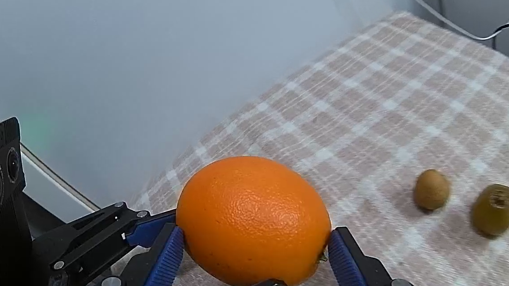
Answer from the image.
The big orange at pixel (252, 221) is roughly 7 centimetres across.
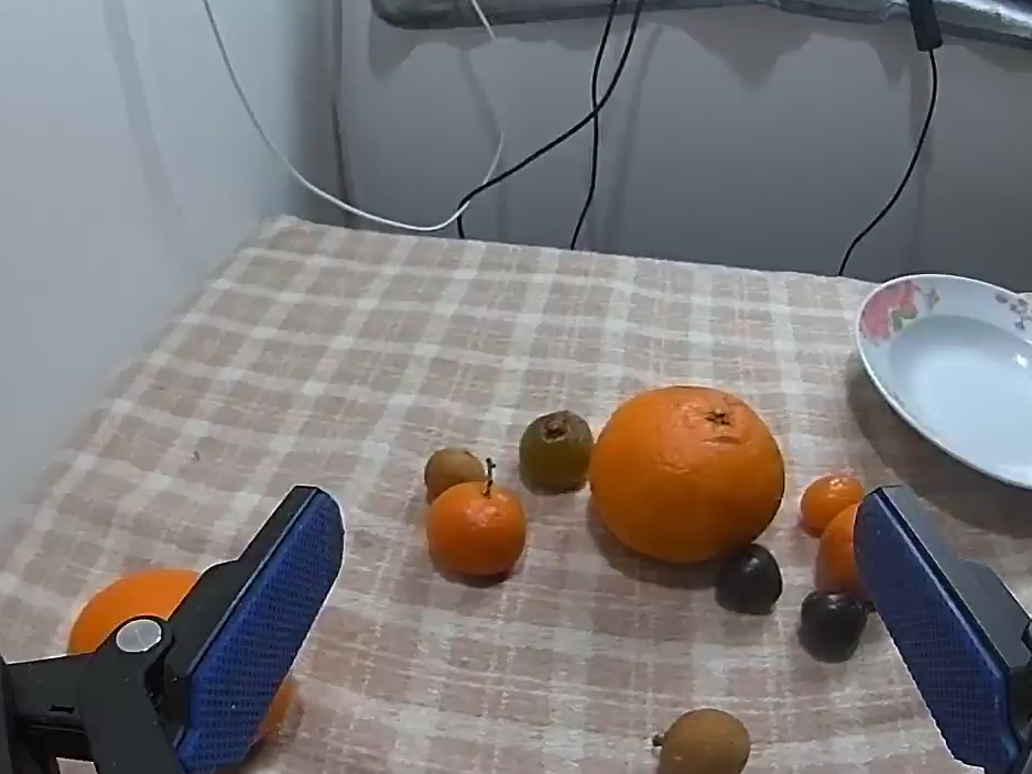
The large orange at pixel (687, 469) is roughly 7 centimetres across.
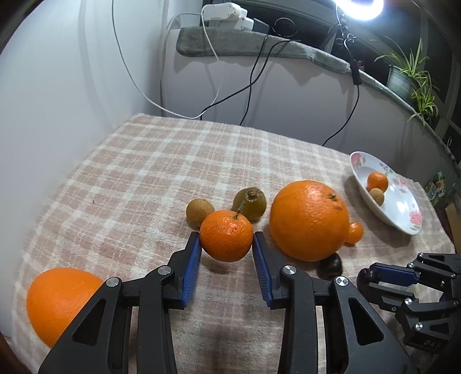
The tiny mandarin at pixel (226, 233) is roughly 4 centimetres across.
